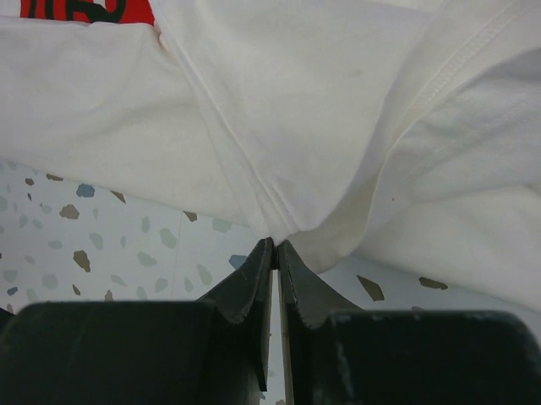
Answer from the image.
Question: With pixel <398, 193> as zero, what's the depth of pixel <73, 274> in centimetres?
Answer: ~11.4 cm

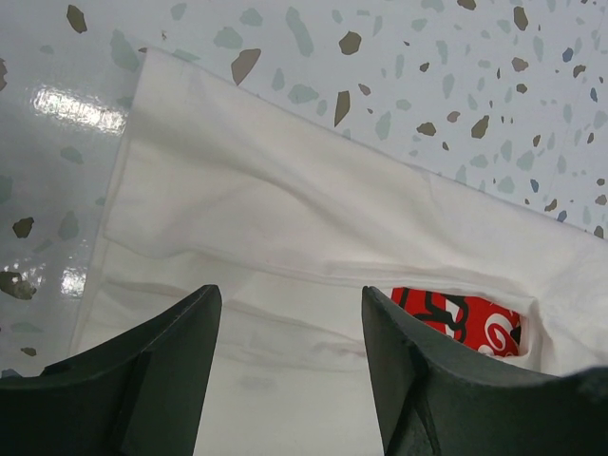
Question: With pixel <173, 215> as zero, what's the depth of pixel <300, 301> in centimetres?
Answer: ~4.3 cm

